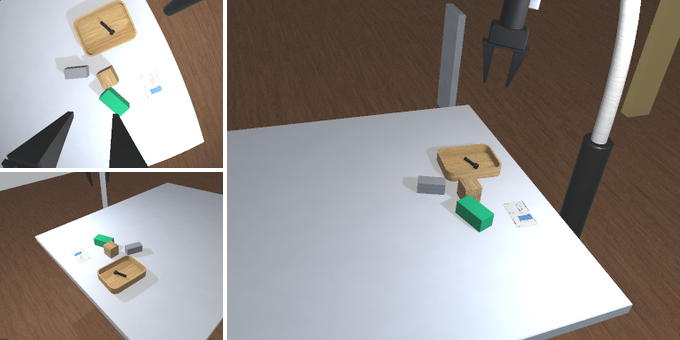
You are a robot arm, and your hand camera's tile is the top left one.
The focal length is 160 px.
camera-to-tray located at x=100, y=35 distance: 418 mm
the block located at x=107, y=77 / the tray located at x=100, y=35 distance: 119 mm
the block located at x=107, y=77 z-depth: 405 mm
